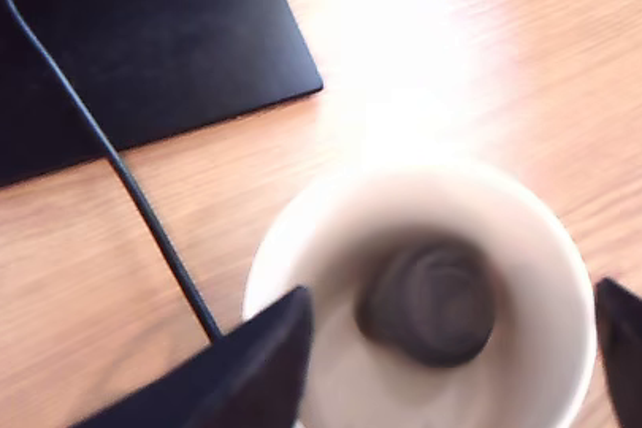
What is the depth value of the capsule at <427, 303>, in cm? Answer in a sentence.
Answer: In camera coordinates, the capsule at <427, 303> has a depth of 21.3 cm.
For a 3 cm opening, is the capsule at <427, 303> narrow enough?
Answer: No.
